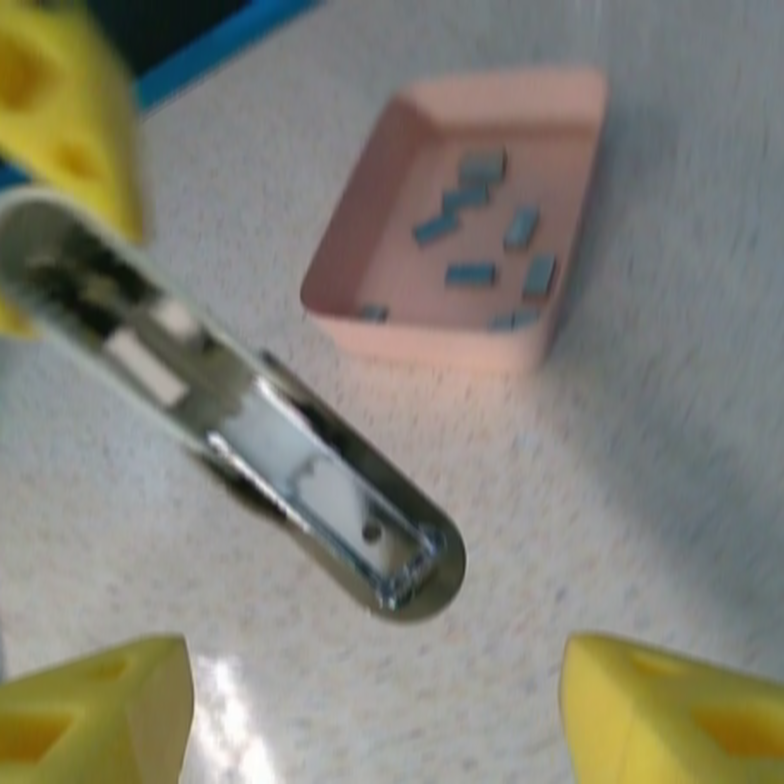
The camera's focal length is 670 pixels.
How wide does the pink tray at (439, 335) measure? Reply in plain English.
The physical width of the pink tray at (439, 335) comes out to 130 mm.
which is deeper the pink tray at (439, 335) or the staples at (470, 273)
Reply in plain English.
Of the pink tray at (439, 335) and the staples at (470, 273), the more remote from the camera is the staples.
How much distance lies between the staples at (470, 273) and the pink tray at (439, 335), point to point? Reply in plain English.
The distance from the staples at (470, 273) to the pink tray at (439, 335) is 72 mm.
